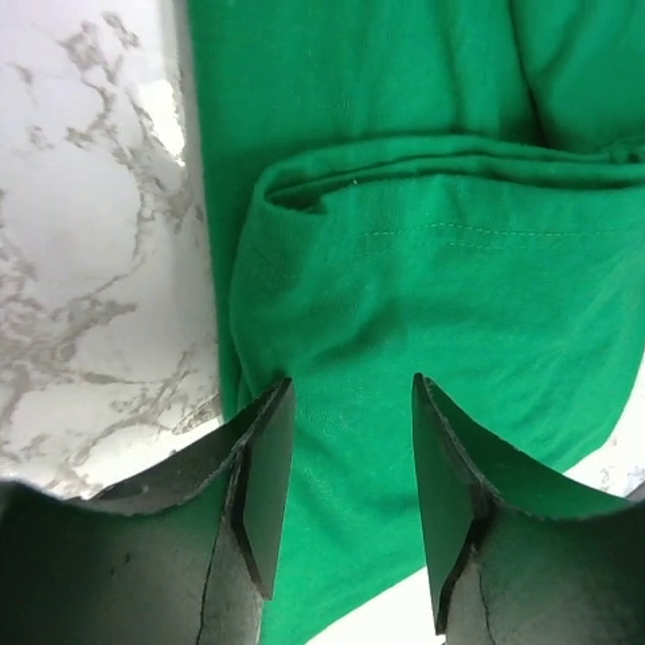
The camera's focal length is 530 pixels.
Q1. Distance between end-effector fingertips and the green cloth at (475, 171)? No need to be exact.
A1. 7 centimeters

